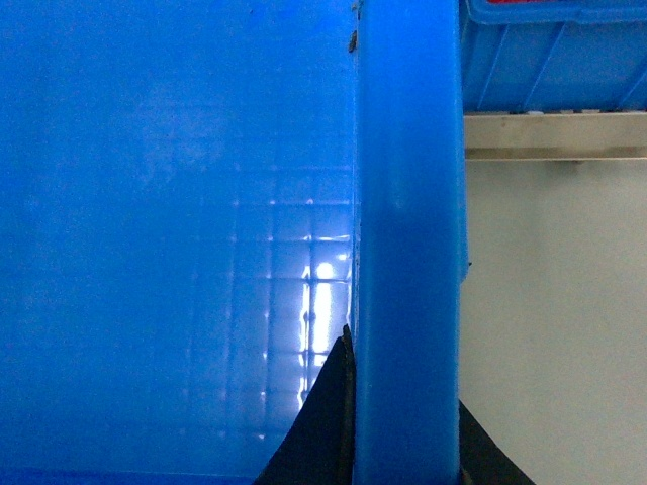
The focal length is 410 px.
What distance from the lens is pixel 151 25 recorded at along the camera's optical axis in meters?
0.253

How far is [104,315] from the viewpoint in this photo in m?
0.225

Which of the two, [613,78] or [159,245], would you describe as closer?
[159,245]

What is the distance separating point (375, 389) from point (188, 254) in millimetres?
188

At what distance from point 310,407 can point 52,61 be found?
0.289 meters

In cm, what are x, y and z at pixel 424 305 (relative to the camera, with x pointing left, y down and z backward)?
(-1.5, 0.9, -6.5)

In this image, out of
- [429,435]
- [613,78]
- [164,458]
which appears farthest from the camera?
[613,78]

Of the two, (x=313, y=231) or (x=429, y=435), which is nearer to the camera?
(x=429, y=435)

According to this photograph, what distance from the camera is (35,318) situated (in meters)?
0.229

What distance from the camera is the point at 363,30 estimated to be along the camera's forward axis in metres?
0.070

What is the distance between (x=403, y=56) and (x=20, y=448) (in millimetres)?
271

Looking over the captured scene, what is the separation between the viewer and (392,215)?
0.214ft

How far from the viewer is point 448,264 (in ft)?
0.215

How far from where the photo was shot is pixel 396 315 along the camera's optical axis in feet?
0.215

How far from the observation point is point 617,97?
0.585m

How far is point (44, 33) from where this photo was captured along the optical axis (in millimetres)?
254

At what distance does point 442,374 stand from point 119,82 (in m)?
0.268

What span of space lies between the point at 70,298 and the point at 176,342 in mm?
68

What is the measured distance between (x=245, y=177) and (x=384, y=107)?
179 mm

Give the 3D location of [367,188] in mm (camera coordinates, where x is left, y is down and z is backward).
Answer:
(-6, -10, -66)

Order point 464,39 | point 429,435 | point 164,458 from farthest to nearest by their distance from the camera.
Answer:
1. point 464,39
2. point 164,458
3. point 429,435

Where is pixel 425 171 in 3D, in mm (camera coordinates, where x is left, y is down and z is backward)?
(-15, -13, -66)
